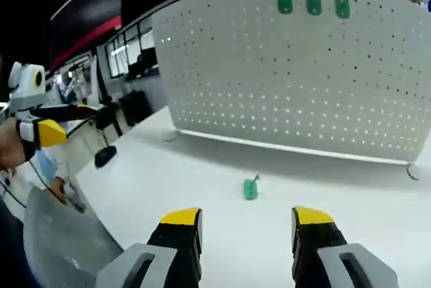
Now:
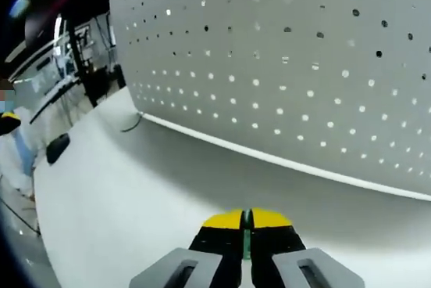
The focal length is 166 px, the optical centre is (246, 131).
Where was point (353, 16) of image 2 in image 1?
[288, 75]
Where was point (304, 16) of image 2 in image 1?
[269, 78]
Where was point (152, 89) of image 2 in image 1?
[192, 113]
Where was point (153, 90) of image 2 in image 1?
[193, 114]
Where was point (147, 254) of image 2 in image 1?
[203, 194]
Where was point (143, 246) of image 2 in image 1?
[199, 191]
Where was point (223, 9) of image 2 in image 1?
[237, 76]
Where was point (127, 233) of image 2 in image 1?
[188, 188]
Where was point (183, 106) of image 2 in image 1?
[214, 122]
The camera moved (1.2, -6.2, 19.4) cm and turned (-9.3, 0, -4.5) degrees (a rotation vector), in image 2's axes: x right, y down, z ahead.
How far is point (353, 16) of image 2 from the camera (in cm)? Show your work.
Same point in image 1: (288, 75)
Lens distortion: too large to triangulate
Depth by eye ≈ 7.9 cm
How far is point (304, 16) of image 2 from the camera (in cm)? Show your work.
Same point in image 1: (269, 78)
Lens distortion: too large to triangulate
Depth by eye ≈ 9.6 cm
